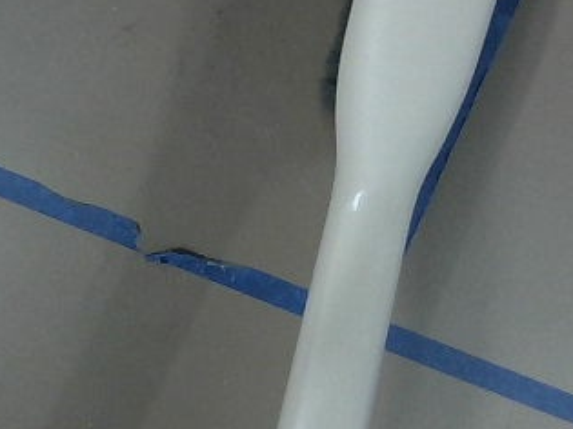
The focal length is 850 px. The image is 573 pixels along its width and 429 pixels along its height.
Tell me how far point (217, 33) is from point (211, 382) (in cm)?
12.4

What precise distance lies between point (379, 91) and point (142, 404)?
147mm

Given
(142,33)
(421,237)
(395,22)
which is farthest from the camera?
(421,237)

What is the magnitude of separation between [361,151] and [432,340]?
0.323 feet

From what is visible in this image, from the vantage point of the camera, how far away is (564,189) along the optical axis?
29.9 centimetres

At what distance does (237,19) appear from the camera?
0.279 metres

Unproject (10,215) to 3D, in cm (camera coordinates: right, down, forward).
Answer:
(-9.6, 0.0, 28.9)

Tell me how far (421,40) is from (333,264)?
0.066 metres

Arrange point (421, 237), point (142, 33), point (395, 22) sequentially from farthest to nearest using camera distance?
point (421, 237) → point (142, 33) → point (395, 22)

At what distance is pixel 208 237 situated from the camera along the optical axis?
0.295m

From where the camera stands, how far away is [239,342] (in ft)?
0.996

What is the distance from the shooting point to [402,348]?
30.7 centimetres

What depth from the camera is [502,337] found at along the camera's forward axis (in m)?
0.309

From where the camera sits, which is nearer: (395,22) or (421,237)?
(395,22)

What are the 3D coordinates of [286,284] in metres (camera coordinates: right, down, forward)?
(0.000, 0.024, 0.300)

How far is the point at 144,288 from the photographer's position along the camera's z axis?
297 millimetres

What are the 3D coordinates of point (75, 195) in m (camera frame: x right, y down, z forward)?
(-0.073, -0.007, 0.289)

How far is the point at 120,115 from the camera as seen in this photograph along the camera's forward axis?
0.931ft

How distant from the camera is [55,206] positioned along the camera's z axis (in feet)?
0.948

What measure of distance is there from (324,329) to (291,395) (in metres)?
0.020

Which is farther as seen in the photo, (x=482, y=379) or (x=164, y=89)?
(x=482, y=379)

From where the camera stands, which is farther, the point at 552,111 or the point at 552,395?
the point at 552,395

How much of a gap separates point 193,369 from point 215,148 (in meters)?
0.080
